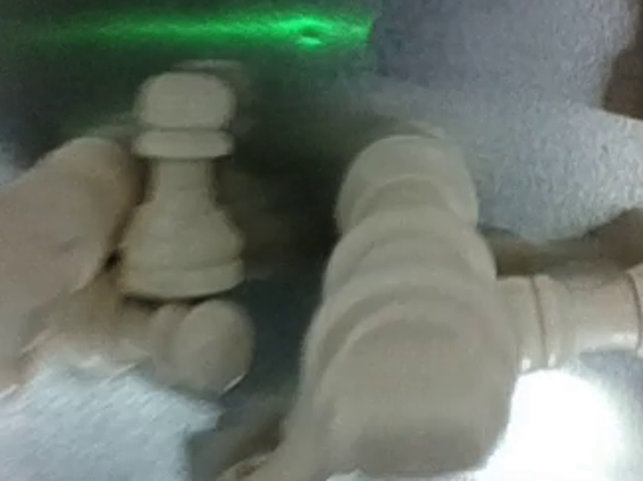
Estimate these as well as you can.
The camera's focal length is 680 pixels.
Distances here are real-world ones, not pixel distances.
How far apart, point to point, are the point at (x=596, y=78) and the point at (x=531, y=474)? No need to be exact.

67mm

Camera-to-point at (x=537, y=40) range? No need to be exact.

84mm

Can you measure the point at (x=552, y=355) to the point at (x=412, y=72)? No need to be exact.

41mm

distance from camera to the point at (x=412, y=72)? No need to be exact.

87mm

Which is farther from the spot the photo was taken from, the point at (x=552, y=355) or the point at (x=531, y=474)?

the point at (x=531, y=474)

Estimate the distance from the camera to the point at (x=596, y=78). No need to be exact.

85mm

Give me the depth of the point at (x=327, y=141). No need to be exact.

92mm

